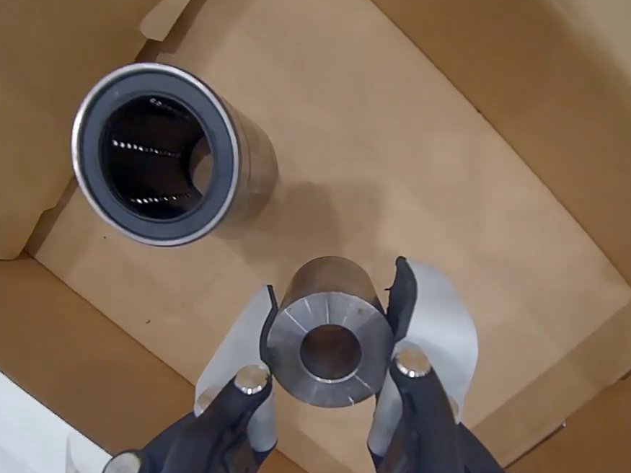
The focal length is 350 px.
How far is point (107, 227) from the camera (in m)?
0.177
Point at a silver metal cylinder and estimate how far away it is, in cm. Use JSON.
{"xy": [328, 340], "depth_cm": 10.3}
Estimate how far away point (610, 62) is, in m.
0.085
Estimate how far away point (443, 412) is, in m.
0.075
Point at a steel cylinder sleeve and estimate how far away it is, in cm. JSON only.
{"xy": [168, 163], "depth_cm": 14.3}
